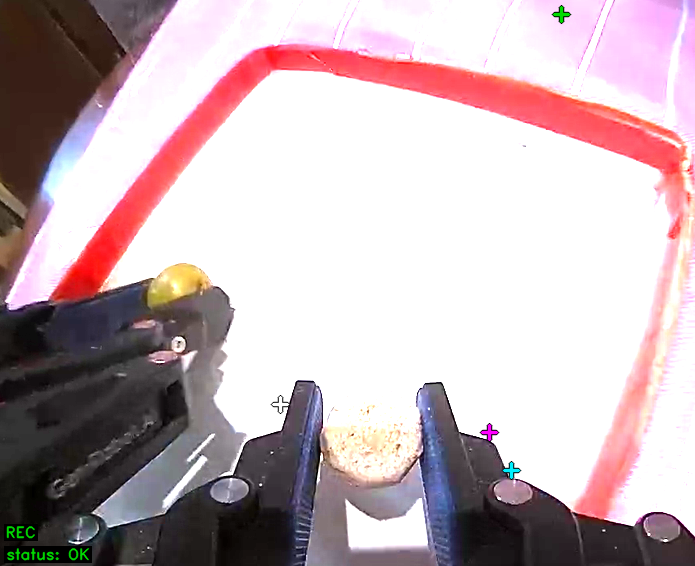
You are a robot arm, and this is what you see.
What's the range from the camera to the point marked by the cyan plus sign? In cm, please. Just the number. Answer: 13.2
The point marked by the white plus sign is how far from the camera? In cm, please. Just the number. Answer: 16.2
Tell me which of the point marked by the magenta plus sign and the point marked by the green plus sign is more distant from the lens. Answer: point marked by the green plus sign
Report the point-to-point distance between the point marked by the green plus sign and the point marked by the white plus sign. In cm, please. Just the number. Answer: 21.9
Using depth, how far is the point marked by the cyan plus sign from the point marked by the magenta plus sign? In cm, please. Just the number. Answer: 1.4
